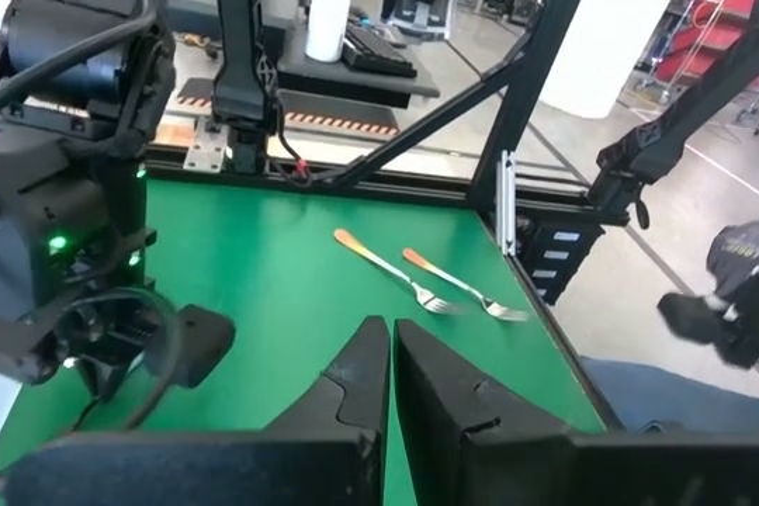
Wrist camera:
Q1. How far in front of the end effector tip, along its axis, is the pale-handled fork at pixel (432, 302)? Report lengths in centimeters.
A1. ~37.5 centimeters

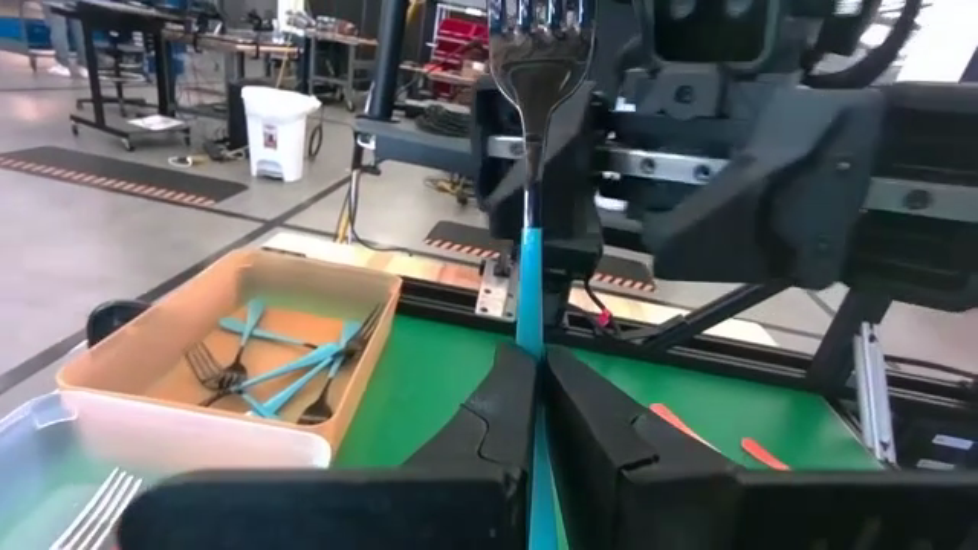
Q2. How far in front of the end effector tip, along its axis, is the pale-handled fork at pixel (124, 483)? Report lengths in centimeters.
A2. ~16.0 centimeters

